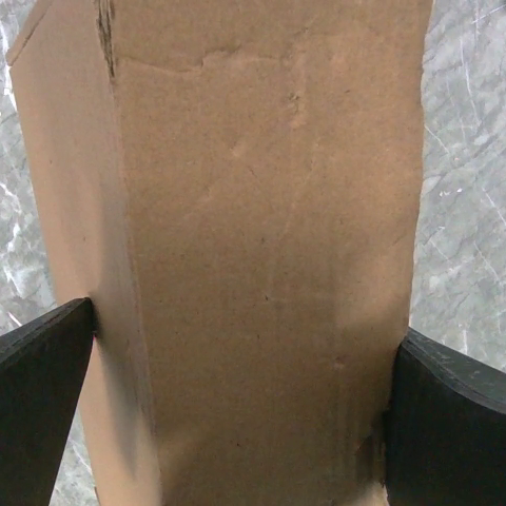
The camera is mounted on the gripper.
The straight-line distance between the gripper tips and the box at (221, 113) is 8.0 cm.
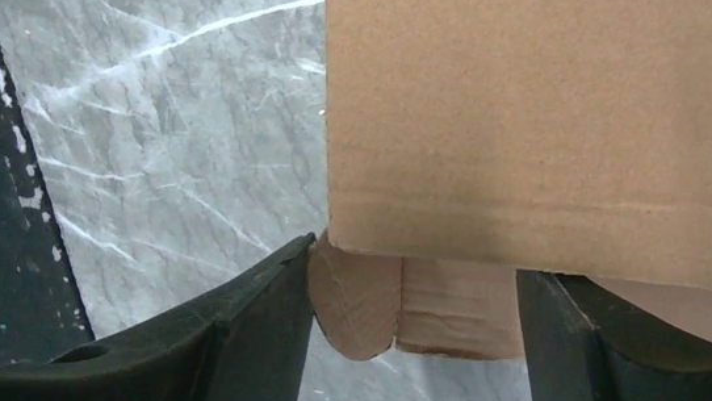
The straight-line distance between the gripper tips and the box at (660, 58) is 8.0 cm.
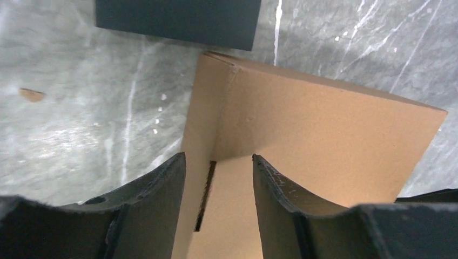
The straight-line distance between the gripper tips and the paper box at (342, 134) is 10.4 cm.
